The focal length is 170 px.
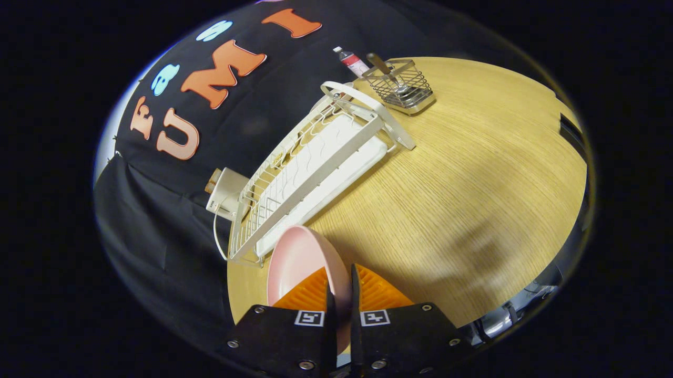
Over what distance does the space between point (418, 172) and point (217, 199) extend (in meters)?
0.579

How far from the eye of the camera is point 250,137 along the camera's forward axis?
2.194ft

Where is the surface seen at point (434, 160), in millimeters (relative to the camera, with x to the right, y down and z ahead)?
(113, -49, 183)

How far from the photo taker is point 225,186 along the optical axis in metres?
0.478

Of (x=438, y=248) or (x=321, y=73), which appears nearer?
(x=438, y=248)

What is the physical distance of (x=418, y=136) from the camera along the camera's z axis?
22.0cm

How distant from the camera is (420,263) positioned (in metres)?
0.137

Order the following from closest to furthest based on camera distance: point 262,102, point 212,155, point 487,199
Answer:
point 487,199 < point 262,102 < point 212,155

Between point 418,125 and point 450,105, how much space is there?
3.06 inches

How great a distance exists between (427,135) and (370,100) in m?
0.110

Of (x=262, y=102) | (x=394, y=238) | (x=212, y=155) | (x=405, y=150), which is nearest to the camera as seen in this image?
(x=394, y=238)

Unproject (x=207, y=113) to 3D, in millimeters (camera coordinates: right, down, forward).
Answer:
(-590, -419, 496)

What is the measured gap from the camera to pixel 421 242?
0.487 feet

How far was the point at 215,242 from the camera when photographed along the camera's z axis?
0.789 metres

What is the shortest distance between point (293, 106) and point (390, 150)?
60.4 cm

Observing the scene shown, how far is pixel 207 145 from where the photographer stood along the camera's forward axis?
2.007ft

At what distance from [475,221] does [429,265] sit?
0.208 ft

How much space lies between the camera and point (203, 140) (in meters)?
0.582

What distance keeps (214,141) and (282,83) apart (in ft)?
1.433

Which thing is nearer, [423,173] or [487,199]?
[487,199]

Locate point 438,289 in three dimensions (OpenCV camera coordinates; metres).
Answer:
(0.085, 0.094, 0.111)

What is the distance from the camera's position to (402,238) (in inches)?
6.50

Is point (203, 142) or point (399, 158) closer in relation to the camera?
point (399, 158)
